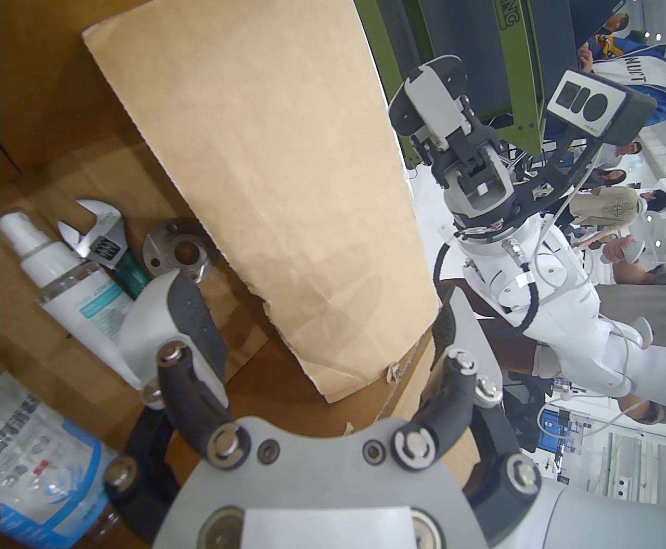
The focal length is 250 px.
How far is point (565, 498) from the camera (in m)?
0.31
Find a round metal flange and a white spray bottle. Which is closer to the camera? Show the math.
Round metal flange: pixel (174, 252), depth: about 19.2 cm
White spray bottle: pixel (68, 290), depth: about 14.5 cm
Comparison: 14.5 < 19.2
Answer: white spray bottle
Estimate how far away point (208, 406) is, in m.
0.07
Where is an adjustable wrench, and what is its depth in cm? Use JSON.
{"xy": [100, 236], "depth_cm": 15.7}
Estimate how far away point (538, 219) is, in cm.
23.1
